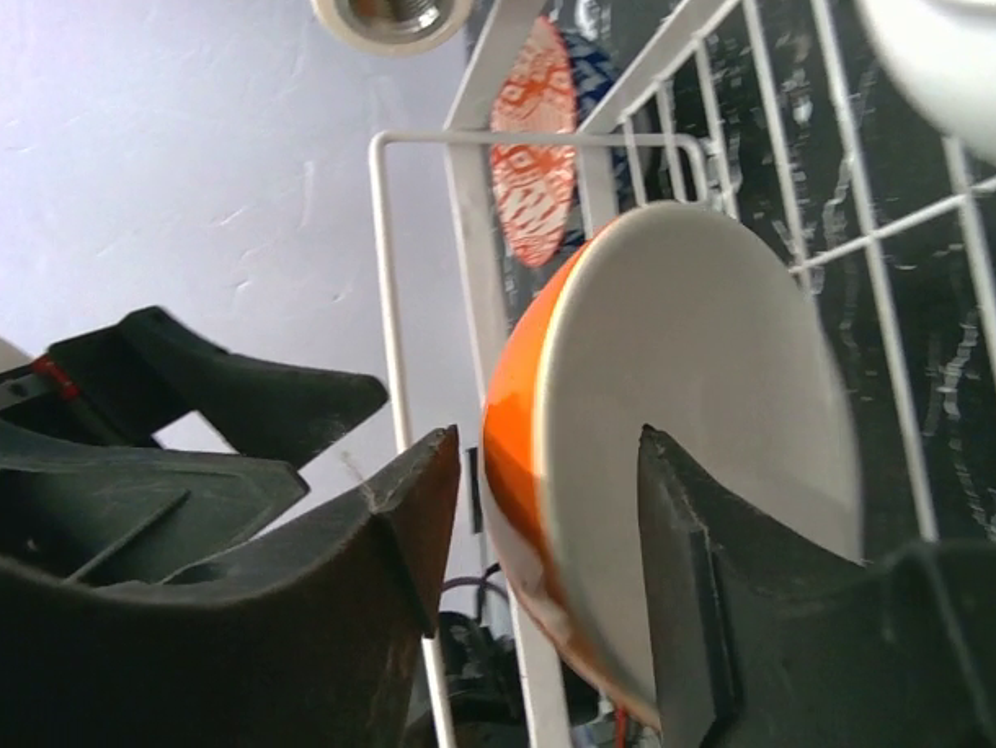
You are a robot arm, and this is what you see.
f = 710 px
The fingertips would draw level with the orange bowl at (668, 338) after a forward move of 25 millimeters.
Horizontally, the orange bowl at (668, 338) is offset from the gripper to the right.
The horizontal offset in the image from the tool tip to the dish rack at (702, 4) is 46 millimeters right.
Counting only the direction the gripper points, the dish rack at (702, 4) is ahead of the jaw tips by 134 millimeters.
